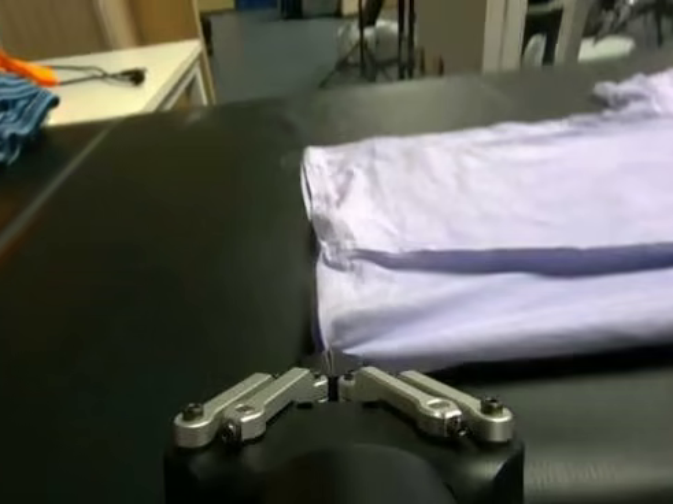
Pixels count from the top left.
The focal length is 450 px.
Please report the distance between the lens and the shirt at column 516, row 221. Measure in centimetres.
I'd say 33.5 centimetres.
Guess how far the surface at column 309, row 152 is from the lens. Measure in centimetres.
Its depth is about 43.6 centimetres.
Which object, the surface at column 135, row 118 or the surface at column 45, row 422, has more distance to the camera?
The surface at column 135, row 118, I'd say.
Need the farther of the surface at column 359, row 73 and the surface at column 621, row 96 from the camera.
The surface at column 359, row 73 is further.
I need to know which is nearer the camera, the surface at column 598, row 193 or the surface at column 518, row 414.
The surface at column 518, row 414 sits closer.
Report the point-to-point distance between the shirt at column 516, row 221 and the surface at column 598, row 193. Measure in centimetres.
approx 7.8 centimetres
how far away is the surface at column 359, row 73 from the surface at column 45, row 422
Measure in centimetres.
It's about 354.1 centimetres.
